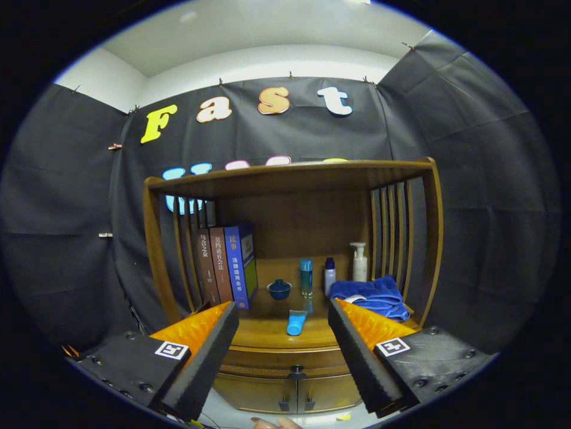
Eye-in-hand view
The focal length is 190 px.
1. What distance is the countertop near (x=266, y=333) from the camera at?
Maybe 35.0cm.
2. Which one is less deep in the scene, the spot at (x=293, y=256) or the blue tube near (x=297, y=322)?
The nearer one is the blue tube near (x=297, y=322).
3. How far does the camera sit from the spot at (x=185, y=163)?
Roughly 92.0cm.
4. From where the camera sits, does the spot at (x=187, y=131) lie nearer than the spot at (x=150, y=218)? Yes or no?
No
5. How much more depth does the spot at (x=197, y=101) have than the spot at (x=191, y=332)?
86.9cm more distance.
